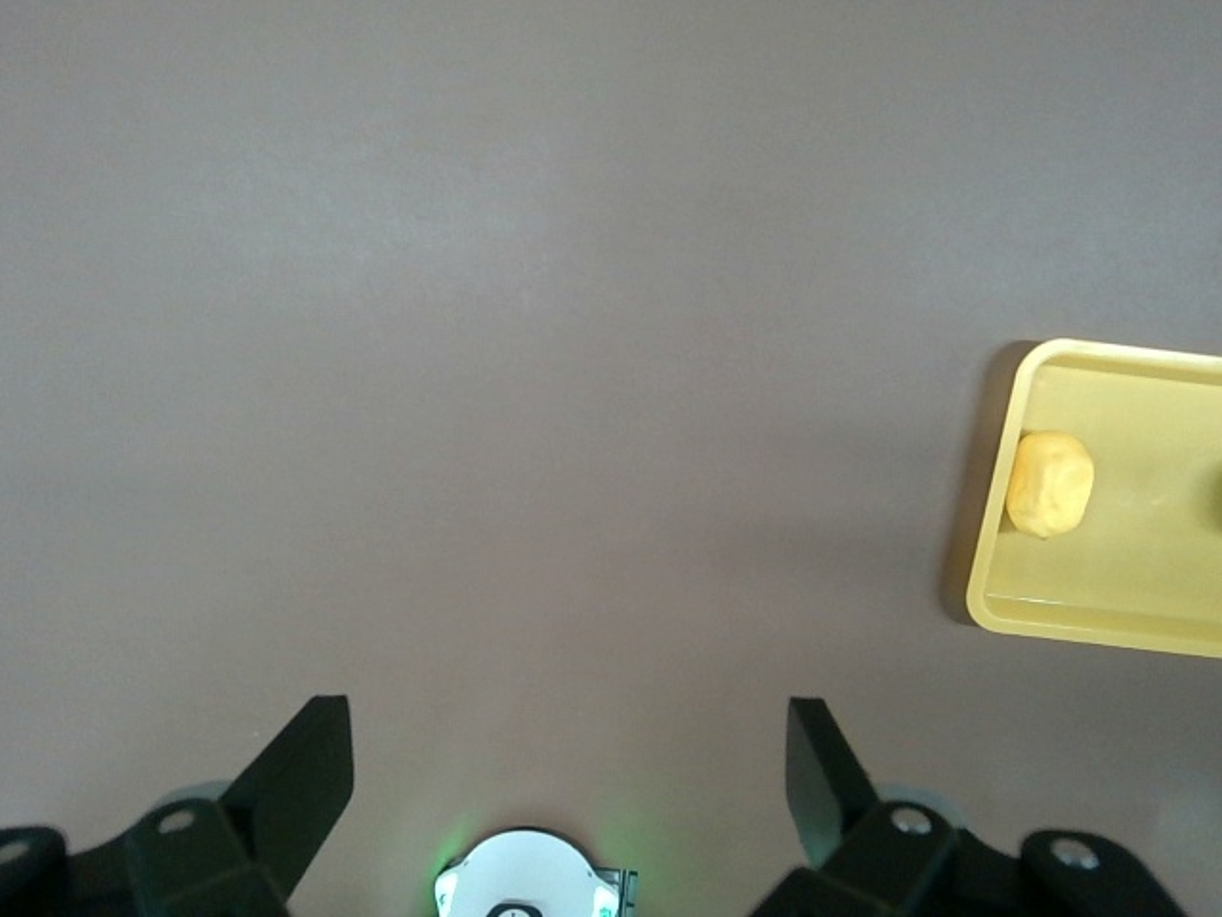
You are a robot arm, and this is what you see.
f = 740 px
Q: Sanity check: how long is the small oblong pale yellow potato @ 1054,467 really?
A: 3.5 inches
Q: Could you work out the distance between the small oblong pale yellow potato @ 1054,467 and the tray @ 1131,577?
A: 6.1 inches
